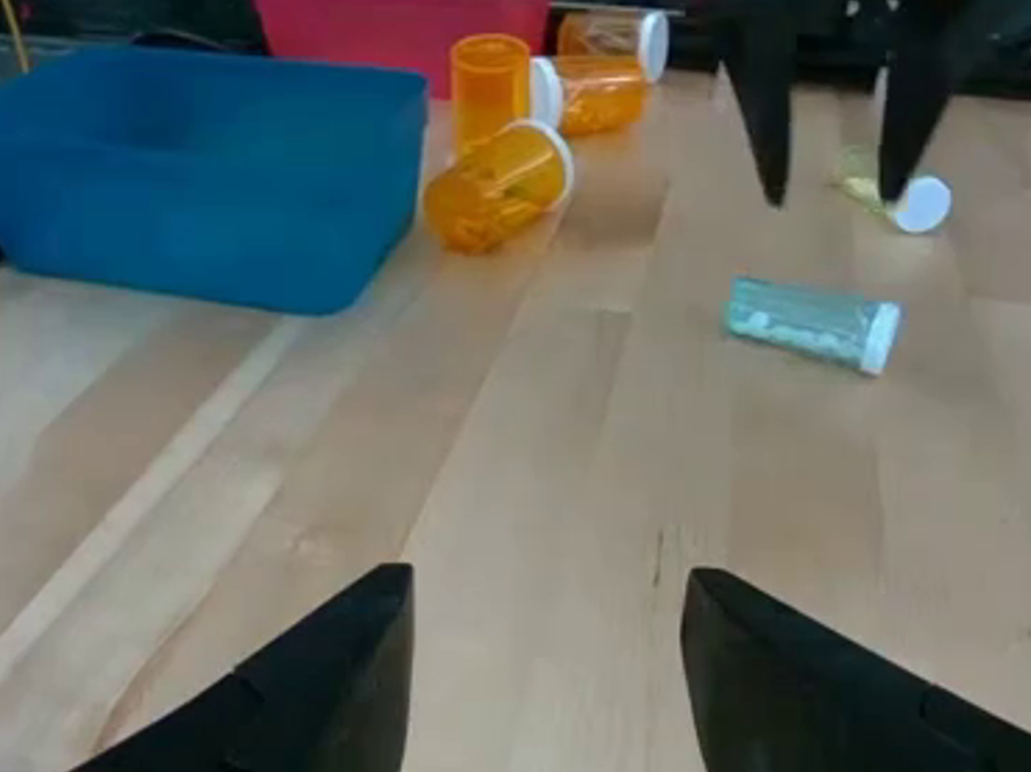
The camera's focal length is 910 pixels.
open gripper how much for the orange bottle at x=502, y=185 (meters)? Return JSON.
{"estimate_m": 0.043}
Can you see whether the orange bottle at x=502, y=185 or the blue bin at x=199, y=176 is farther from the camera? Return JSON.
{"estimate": "orange bottle"}
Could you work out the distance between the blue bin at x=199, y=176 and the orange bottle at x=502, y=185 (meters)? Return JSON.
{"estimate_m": 0.141}
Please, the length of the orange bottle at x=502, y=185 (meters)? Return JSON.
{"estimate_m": 0.077}
